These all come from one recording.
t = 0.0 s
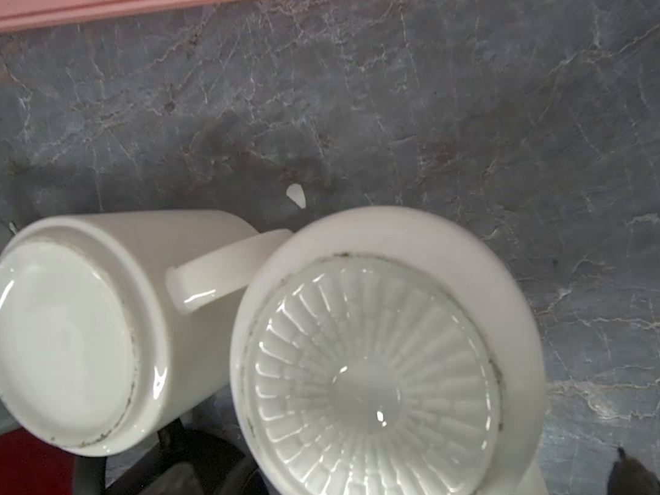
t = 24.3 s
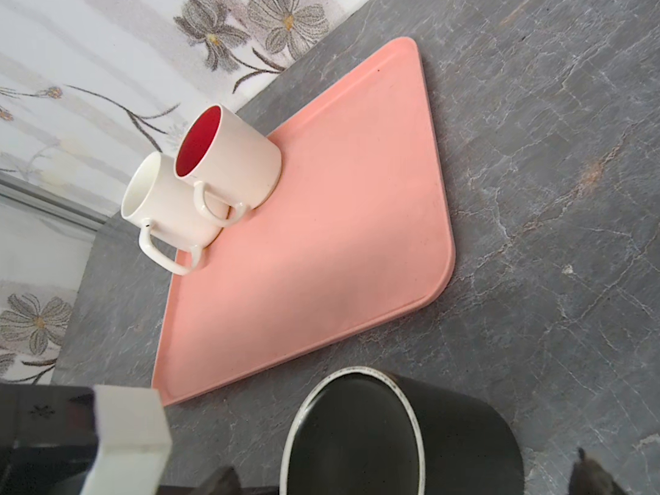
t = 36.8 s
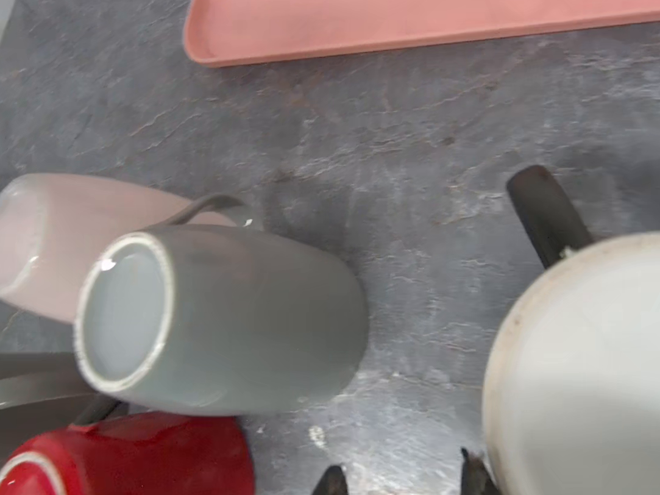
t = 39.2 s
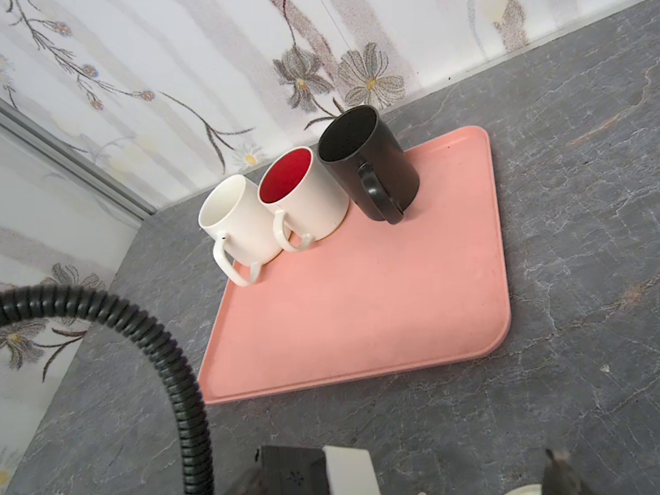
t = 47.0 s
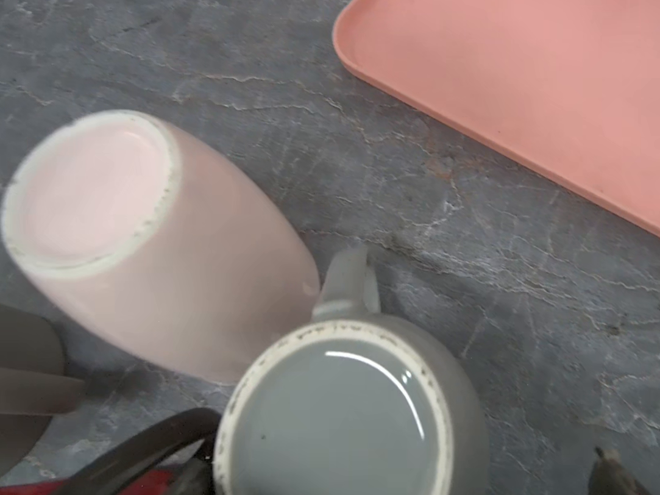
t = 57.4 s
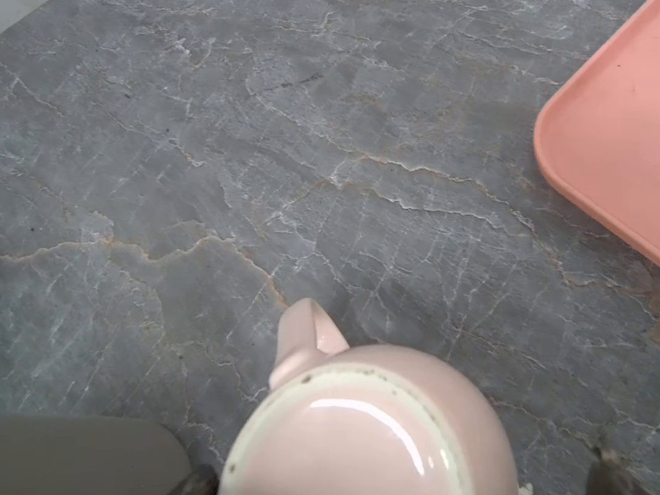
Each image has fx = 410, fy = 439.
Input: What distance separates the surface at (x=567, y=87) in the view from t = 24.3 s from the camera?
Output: 263 mm
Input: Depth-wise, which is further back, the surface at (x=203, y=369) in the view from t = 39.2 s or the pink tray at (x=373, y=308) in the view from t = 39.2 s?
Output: the surface at (x=203, y=369) in the view from t = 39.2 s
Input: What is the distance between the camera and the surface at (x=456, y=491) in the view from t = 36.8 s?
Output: 174 mm
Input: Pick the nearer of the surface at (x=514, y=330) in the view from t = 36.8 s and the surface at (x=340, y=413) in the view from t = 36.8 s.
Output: the surface at (x=514, y=330) in the view from t = 36.8 s
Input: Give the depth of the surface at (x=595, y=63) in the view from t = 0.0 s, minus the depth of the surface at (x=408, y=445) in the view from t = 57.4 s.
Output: 79 mm
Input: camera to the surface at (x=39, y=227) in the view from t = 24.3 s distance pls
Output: 887 mm
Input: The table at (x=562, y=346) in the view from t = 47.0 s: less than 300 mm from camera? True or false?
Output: true
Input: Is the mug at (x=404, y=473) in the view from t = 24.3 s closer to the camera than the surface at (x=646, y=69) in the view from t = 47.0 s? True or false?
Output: true
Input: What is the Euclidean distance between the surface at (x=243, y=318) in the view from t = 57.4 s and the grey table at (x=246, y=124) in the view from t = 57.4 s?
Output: 121 mm
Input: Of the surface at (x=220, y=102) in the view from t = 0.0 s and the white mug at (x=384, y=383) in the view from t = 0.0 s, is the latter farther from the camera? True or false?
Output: false
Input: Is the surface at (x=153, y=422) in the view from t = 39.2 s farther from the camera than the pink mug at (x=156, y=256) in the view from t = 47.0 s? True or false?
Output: true
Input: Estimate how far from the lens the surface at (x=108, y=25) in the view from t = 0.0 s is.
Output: 243 mm
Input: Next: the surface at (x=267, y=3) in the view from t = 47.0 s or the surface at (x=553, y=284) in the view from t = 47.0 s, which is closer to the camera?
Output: the surface at (x=553, y=284) in the view from t = 47.0 s
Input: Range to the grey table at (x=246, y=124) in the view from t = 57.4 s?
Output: 277 mm
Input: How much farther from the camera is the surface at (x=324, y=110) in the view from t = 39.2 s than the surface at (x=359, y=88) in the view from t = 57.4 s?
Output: 437 mm
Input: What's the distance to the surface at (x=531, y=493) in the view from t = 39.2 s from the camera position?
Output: 179 mm
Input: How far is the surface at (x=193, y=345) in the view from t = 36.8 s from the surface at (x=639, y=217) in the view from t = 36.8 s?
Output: 178 mm
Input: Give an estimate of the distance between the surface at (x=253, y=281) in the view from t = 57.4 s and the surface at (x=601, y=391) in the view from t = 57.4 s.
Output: 174 mm
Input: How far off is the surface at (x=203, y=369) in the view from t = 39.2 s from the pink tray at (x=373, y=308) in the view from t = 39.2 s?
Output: 236 mm
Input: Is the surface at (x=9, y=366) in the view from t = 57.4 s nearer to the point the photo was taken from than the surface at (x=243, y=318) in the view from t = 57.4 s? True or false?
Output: false
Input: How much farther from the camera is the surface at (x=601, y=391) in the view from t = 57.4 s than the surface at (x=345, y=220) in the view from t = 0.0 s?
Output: 50 mm
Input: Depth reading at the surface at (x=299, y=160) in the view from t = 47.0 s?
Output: 252 mm
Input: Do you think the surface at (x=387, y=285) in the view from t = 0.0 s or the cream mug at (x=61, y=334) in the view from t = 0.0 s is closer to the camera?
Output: the surface at (x=387, y=285) in the view from t = 0.0 s
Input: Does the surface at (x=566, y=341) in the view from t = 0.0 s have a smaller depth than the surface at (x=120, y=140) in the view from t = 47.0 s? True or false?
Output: false
